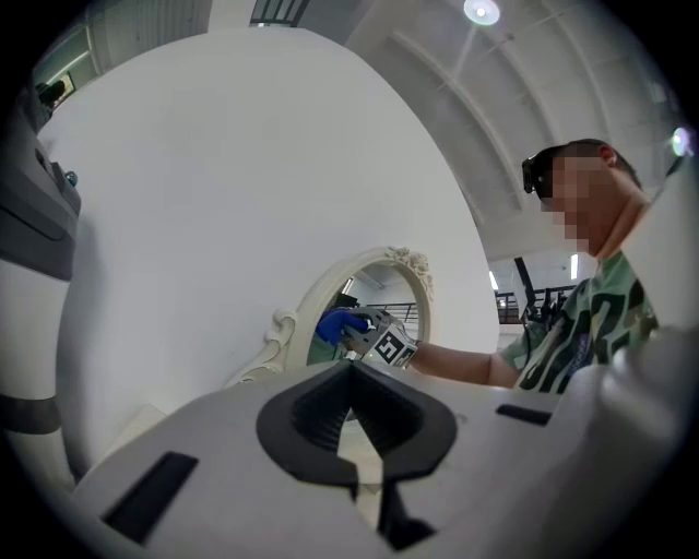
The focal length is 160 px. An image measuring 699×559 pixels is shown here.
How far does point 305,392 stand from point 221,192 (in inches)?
19.45

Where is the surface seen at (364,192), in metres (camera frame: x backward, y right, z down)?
(-0.572, 0.050, -0.320)

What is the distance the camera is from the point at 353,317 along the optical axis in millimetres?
422

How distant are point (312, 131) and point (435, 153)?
45.66 inches

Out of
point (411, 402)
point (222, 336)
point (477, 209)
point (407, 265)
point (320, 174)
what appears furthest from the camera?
point (477, 209)

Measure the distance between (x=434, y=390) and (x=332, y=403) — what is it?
0.058 m

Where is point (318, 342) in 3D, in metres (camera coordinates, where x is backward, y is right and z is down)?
(-0.416, -0.086, 0.170)

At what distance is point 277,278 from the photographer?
38.7cm

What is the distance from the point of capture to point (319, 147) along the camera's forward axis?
1.635ft

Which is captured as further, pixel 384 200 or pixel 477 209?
pixel 477 209

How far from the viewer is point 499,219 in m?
3.678

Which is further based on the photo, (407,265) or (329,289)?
(407,265)

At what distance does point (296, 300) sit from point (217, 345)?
21.6 centimetres

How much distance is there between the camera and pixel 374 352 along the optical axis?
34.1cm

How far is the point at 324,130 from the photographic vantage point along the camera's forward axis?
0.524m

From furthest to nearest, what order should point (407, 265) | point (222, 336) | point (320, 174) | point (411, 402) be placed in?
point (407, 265) → point (320, 174) → point (222, 336) → point (411, 402)

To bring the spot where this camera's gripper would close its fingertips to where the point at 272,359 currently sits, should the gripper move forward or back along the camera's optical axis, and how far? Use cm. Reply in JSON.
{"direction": "forward", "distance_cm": 21.9}

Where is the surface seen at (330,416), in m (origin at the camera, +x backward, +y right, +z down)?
(-0.081, -0.012, 0.083)

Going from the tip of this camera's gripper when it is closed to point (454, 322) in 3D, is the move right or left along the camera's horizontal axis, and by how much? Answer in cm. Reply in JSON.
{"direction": "right", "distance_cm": 56.3}

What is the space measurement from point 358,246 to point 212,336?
18.46 inches

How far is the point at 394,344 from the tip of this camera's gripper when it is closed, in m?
0.243

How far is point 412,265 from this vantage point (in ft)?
1.942

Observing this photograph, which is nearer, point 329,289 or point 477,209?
point 329,289

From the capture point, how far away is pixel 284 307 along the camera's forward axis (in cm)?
38.7

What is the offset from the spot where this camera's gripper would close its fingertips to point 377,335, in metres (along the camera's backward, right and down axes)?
(-0.254, 0.053, 0.079)

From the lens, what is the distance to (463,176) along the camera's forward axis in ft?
11.787

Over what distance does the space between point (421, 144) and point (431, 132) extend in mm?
3931
